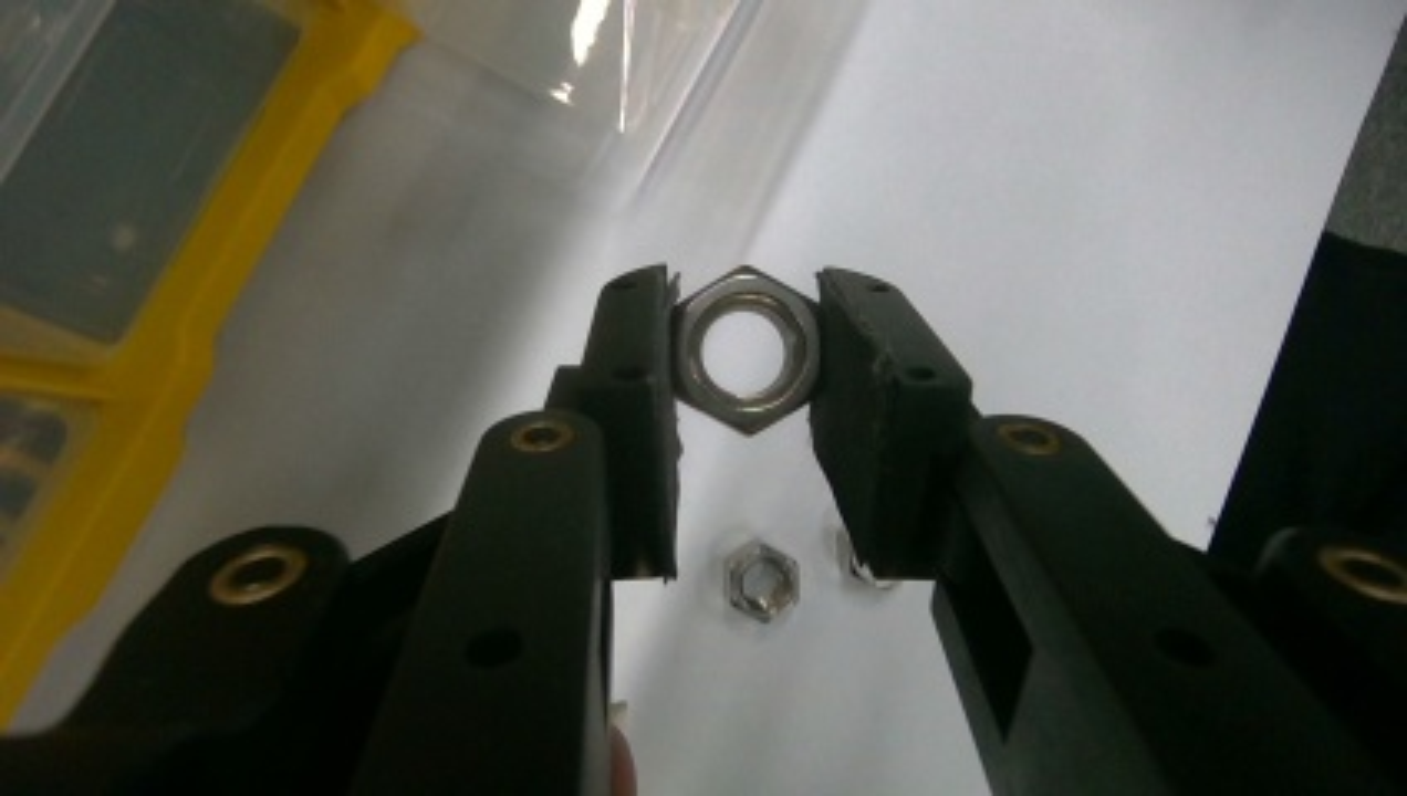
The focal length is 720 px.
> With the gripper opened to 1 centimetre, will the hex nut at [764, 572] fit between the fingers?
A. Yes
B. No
B.
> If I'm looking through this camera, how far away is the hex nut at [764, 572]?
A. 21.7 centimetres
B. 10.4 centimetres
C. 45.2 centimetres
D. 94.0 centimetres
A.
